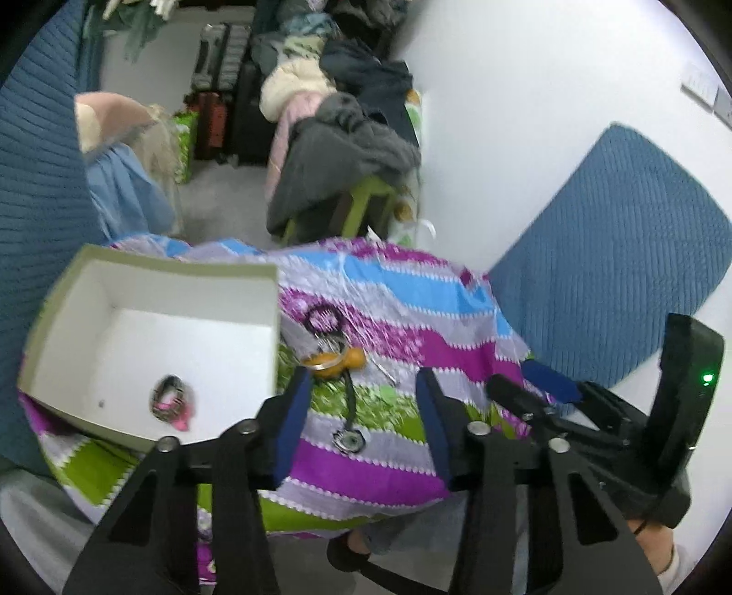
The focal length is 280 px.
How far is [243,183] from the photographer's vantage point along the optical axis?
128.0 centimetres

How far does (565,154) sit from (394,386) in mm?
562

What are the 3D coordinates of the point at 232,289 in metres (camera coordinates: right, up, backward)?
(-0.135, 0.013, -0.270)

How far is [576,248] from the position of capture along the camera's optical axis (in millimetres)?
390

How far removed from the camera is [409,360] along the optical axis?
38.5cm

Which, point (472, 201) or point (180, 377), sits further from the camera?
point (472, 201)

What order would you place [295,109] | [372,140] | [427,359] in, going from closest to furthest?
[427,359]
[372,140]
[295,109]

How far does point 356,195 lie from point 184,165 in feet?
3.196

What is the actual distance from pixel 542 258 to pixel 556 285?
0.199ft

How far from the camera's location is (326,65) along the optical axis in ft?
2.569

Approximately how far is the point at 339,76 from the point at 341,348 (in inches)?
39.70

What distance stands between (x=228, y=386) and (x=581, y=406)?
13.04 inches

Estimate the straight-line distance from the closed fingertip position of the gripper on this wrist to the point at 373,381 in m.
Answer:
0.219

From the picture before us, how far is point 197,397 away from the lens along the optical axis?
0.249 meters

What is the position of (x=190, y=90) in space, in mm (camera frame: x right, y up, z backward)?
(-892, 1092, -936)

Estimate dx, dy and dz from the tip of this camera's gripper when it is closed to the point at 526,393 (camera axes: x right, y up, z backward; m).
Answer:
(0.102, -0.022, -0.016)

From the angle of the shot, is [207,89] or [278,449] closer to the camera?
[278,449]

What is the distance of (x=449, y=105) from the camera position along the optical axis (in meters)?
0.743

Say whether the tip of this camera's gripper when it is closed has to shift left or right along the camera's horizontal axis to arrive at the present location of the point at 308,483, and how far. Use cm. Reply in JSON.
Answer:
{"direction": "left", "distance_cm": 5.3}

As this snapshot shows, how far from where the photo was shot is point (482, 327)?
0.435 meters

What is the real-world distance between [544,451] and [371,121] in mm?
830

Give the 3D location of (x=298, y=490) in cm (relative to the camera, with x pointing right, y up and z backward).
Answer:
(-6.1, -18.1, -22.2)

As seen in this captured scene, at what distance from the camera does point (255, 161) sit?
4.595ft

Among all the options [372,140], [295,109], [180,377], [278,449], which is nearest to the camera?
[278,449]

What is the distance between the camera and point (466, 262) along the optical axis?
0.735 m

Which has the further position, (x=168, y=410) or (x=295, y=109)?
(x=295, y=109)

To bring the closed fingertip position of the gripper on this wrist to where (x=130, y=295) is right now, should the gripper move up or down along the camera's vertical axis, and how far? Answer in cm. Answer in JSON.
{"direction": "up", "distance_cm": 4.2}
